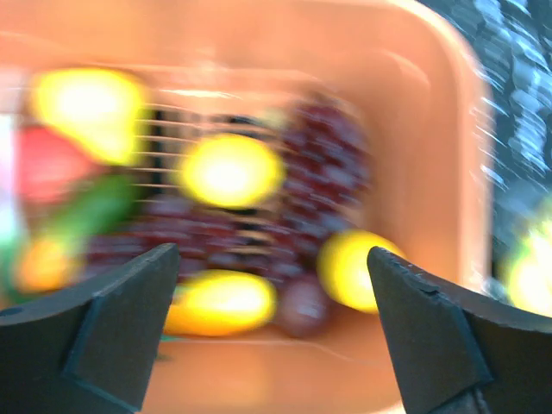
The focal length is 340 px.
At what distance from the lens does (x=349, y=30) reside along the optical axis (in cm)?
24.4

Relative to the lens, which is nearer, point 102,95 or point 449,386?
point 449,386

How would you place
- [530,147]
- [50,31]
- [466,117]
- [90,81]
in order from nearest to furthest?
[466,117] < [50,31] < [90,81] < [530,147]

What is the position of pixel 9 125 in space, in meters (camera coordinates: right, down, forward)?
(-0.224, -0.071, 0.278)

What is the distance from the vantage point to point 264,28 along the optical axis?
9.91 inches

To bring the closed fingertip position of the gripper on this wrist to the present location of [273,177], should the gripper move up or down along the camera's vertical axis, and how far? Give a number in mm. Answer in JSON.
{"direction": "up", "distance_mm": 50}

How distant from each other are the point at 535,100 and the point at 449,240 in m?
0.293

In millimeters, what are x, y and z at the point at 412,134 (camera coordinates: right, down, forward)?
(111, -62, 275)

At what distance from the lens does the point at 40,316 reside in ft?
0.219

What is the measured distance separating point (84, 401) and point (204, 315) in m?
0.213

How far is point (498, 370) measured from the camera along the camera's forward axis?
0.204ft

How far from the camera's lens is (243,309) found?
0.296 meters

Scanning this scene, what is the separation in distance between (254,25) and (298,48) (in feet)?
0.140

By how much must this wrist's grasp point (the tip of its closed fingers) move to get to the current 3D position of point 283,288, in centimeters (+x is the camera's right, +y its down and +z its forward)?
(0.7, 5.2, 15.9)

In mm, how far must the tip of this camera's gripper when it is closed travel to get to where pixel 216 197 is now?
159

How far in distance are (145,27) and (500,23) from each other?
1.314 ft

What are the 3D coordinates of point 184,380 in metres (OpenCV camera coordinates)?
(-0.070, 0.129, 0.252)

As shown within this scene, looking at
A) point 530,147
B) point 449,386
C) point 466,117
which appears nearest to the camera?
point 449,386

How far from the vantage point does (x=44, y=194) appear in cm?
28.0

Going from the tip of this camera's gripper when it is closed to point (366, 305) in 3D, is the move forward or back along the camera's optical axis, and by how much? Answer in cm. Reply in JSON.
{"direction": "forward", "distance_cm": 11.5}

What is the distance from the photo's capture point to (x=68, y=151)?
0.939 feet

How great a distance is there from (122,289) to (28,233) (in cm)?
24.4

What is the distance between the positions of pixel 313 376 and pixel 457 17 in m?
0.422

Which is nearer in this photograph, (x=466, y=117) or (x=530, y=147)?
(x=466, y=117)

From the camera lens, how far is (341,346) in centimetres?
28.6

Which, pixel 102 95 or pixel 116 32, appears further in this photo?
pixel 102 95

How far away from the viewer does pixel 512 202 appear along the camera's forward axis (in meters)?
0.393
